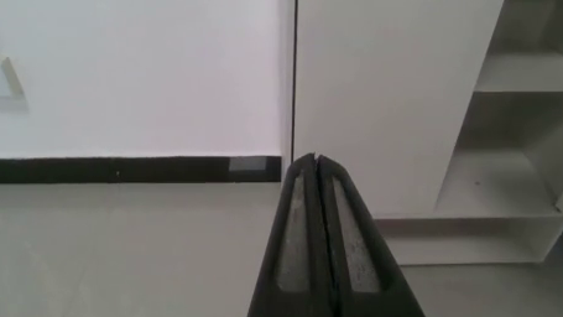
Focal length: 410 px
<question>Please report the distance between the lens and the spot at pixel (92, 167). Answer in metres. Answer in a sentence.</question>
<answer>The spot at pixel (92, 167) is at a depth of 0.782 m.</answer>
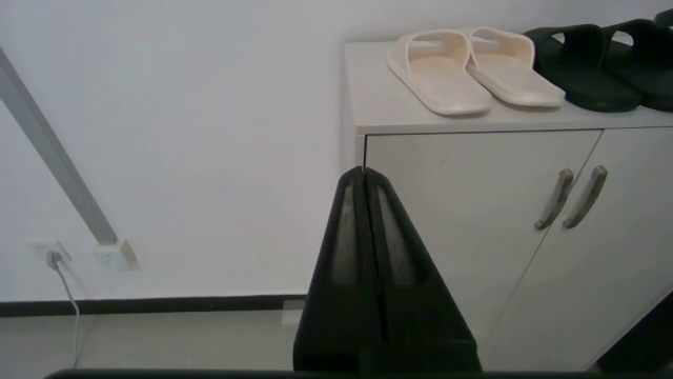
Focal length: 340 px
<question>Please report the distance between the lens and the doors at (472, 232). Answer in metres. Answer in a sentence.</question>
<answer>The doors at (472, 232) is at a depth of 0.393 m.</answer>
